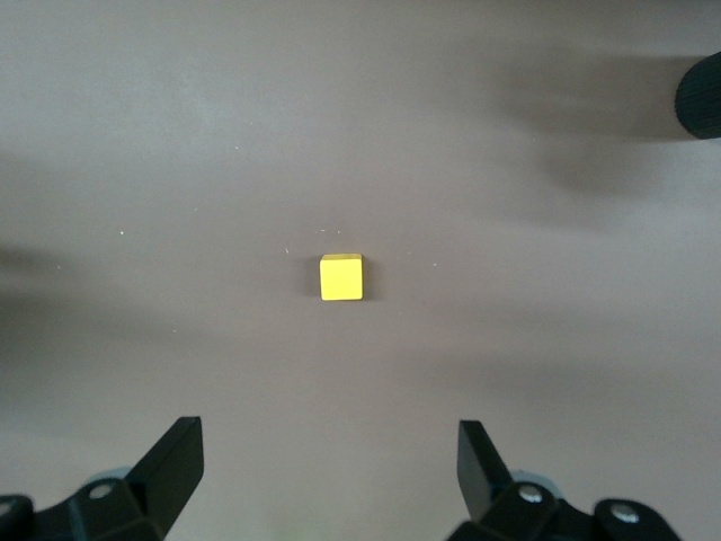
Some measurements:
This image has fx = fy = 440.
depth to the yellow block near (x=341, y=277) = 52 centimeters.
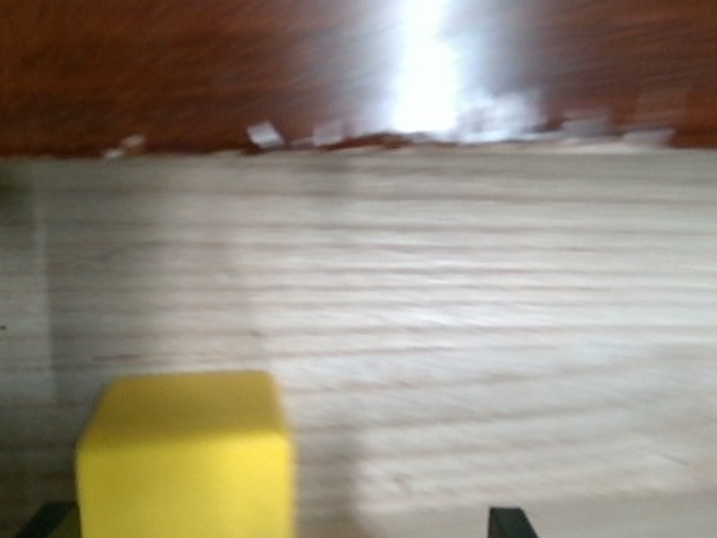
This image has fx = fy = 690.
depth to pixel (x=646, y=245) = 23 centimeters.
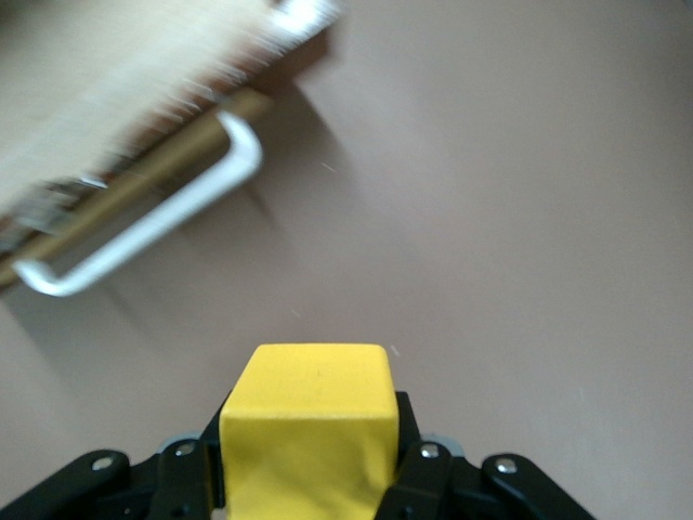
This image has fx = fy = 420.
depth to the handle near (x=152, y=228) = 27 centimeters.
